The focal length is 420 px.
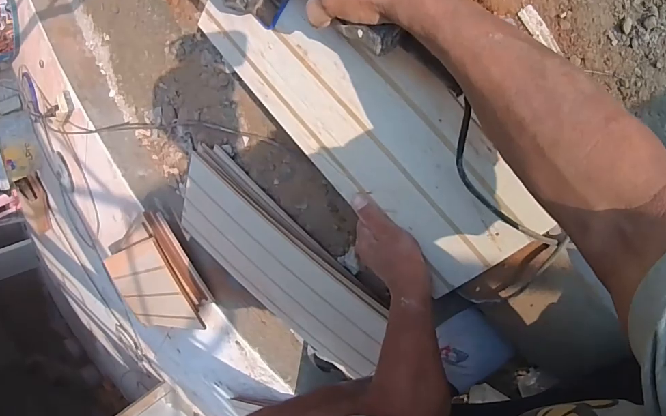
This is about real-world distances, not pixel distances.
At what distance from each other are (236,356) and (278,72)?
710mm

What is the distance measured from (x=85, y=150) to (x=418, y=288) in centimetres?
101.3

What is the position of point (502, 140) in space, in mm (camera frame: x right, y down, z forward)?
(102, -39, 236)

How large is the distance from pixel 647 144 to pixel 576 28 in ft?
0.936

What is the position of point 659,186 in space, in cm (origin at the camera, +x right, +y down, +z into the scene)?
(16.8, -0.5, 16.9)

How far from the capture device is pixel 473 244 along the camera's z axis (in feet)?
1.448

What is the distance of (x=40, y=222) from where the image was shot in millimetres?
1714

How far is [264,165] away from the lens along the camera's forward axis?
2.421 feet

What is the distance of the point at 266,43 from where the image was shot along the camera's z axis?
0.489m

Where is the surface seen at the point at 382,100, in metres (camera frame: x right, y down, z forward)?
(0.051, -0.113, 0.428)

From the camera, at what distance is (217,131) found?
0.790 meters

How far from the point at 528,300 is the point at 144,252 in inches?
30.04

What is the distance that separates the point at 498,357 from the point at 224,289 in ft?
2.008

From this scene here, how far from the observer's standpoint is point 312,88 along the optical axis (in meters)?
0.476

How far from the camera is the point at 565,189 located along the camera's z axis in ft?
0.695

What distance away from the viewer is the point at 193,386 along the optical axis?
4.462 ft

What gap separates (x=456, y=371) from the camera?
1.660ft
